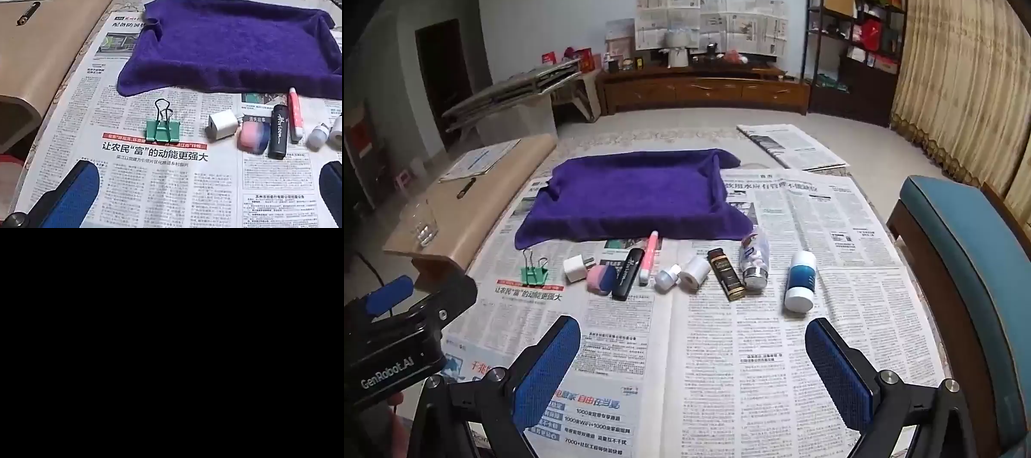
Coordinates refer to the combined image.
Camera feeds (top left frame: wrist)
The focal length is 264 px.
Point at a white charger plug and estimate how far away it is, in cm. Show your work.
Location: (222, 126)
Edge pixels: (219, 111), (227, 136)
Span in the image = sqrt((227 - 219)**2 + (136 - 111)**2) = 26 px
Actual span ~ 3.2 cm
Depth = focal length * actual span / span in the image = 264 * 3.2 / 26 = 32.5 cm
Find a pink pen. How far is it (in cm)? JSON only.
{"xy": [294, 114], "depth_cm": 34.3}
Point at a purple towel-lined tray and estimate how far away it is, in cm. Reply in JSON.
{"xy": [240, 47], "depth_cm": 45.2}
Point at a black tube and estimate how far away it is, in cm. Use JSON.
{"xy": [278, 133], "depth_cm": 32.5}
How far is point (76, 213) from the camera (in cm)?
8.4
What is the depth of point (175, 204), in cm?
26.5
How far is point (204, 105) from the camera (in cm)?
36.3
